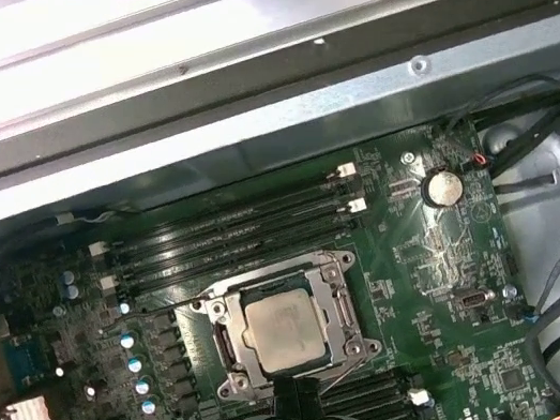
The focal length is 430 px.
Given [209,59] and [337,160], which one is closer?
[337,160]

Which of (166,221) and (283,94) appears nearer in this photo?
(283,94)

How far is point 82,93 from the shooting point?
281mm

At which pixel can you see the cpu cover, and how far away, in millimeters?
[342,302], 246 millimeters

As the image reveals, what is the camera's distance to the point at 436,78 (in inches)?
4.23

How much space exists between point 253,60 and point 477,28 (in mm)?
56

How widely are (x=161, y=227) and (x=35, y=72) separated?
0.457ft

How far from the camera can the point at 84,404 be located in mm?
249

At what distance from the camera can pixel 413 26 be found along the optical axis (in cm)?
10.6

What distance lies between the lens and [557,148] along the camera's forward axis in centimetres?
27.5

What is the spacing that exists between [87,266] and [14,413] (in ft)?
0.29

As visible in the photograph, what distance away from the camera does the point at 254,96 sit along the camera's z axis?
0.349ft

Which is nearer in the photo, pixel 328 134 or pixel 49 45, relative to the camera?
pixel 328 134

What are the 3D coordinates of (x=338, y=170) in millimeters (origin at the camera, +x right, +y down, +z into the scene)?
(33, -21, 239)

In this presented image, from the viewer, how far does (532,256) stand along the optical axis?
26.8 cm

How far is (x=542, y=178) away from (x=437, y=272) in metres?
0.09

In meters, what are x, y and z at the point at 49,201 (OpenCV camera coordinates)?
(-0.058, -0.002, 0.106)

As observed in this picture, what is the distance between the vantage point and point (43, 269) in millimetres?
251
